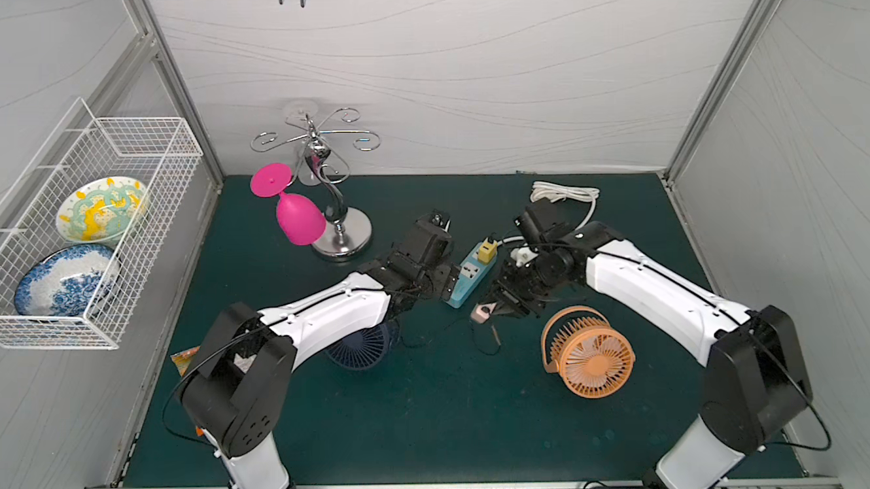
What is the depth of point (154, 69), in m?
0.995
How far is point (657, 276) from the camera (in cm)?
55.8
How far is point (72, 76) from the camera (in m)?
0.765
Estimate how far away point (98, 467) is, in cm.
81.1
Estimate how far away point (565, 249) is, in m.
0.631
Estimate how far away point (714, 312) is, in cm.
49.9
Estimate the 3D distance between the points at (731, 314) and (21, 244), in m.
0.857
